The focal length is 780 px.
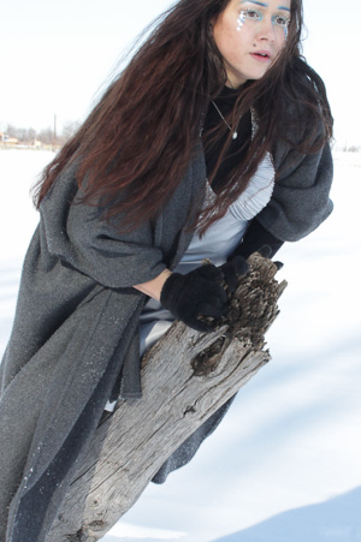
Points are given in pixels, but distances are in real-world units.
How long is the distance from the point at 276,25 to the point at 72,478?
119 cm

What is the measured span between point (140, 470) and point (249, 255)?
0.60 meters

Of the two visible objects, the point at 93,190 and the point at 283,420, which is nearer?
the point at 93,190

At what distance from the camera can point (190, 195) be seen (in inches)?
68.1

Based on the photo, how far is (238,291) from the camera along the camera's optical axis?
1.68 meters

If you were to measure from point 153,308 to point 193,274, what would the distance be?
28cm

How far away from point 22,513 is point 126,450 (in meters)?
0.29

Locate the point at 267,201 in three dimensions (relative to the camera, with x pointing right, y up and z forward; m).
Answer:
(0.21, 0.17, 1.91)

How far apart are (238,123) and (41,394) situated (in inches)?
31.1

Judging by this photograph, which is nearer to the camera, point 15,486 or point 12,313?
point 15,486

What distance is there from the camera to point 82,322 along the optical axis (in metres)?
1.80

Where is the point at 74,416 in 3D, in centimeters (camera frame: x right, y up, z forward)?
(-24, -33, 176)

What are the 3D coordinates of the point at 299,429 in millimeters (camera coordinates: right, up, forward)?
(614, -823, 3984)

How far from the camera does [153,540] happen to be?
115 inches

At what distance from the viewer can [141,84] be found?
5.81 feet

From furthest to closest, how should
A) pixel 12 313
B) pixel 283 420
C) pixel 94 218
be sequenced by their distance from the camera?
1. pixel 12 313
2. pixel 283 420
3. pixel 94 218

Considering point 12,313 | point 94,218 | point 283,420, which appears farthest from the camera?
point 12,313

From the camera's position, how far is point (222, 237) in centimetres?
196

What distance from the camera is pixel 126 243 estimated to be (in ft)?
5.52

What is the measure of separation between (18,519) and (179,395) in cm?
46

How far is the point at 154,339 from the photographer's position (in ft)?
6.20

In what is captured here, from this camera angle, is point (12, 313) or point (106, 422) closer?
point (106, 422)

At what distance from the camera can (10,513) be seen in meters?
1.78
